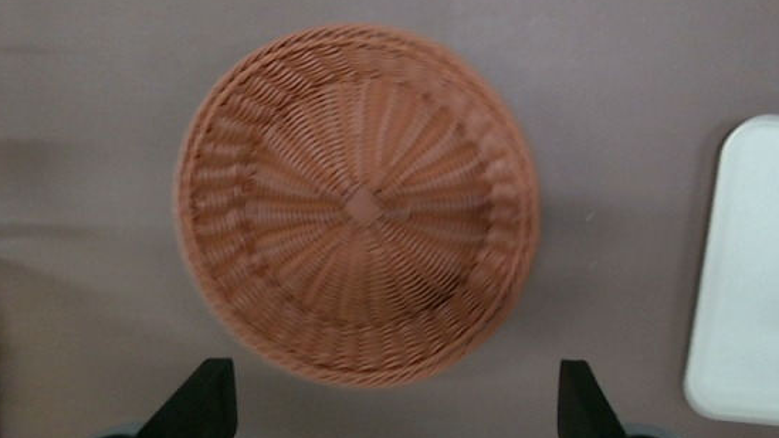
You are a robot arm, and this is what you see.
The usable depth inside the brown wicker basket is 4.4 centimetres.
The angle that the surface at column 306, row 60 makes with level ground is 56°.
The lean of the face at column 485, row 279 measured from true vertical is 38°.
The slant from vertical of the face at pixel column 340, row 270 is 86°.
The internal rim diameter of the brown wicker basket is 27.4 centimetres.
